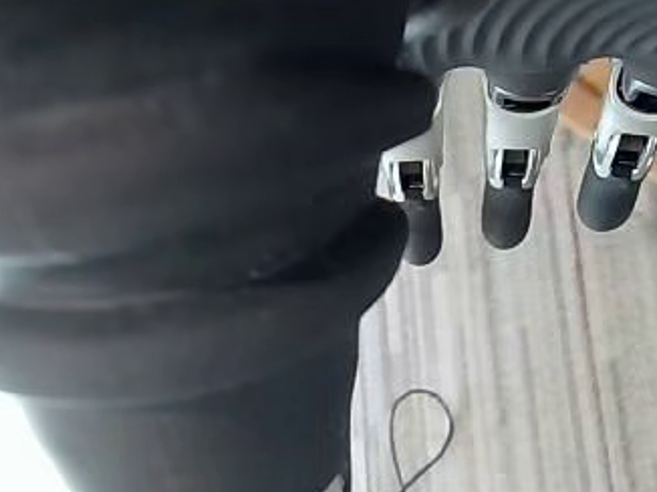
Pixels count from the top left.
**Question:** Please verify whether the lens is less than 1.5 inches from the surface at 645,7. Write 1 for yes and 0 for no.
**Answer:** 0

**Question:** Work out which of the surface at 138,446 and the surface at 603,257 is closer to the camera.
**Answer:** the surface at 138,446

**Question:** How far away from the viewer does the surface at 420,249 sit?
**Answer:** 6.7 inches

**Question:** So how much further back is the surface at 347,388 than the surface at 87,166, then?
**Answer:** 0.9 inches

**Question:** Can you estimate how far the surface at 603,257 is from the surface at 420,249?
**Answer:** 19.3 inches

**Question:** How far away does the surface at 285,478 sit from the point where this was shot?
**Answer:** 2.7 inches

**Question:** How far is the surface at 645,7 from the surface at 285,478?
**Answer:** 3.1 inches

